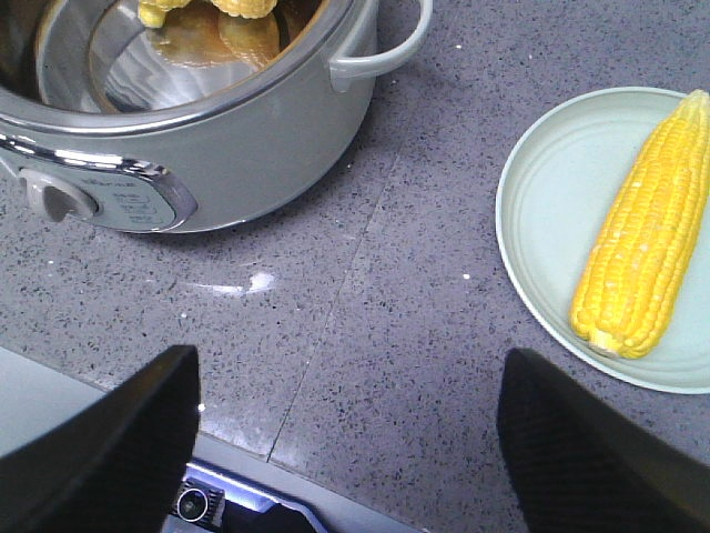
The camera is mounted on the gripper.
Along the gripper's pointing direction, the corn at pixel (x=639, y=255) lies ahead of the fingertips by 18 centimeters.
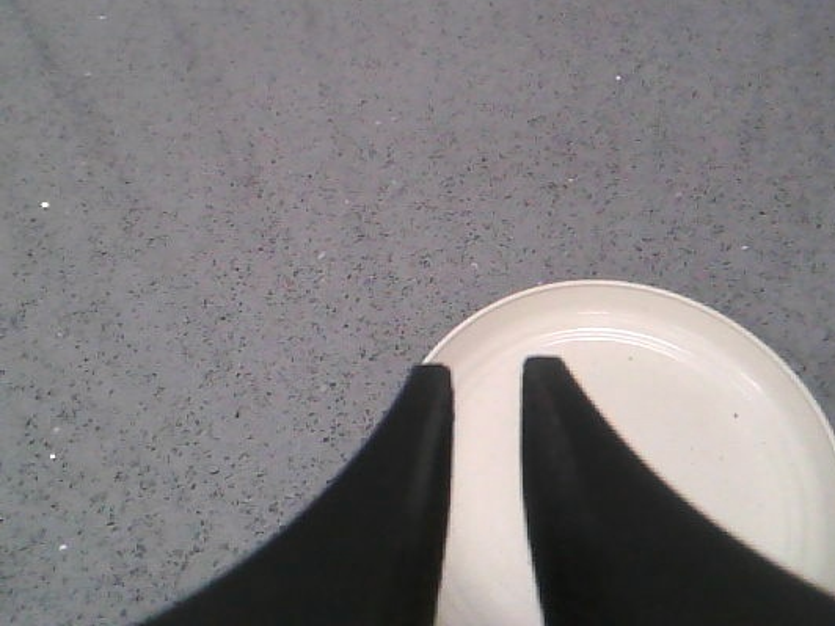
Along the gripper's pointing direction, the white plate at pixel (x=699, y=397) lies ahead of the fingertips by 21 centimeters.
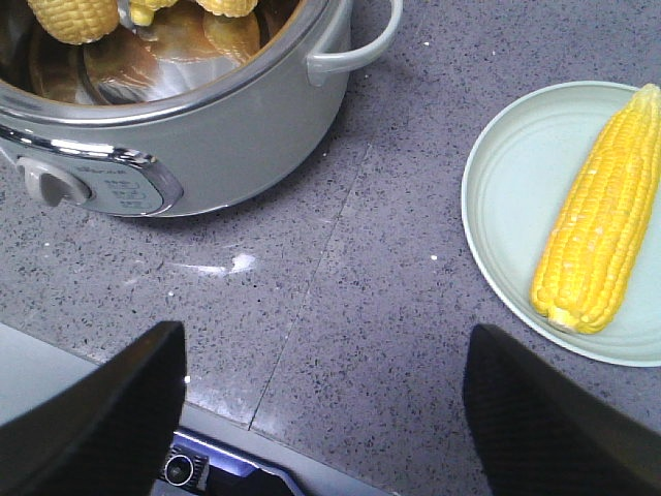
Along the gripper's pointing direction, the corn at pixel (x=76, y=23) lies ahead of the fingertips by 24 centimeters.
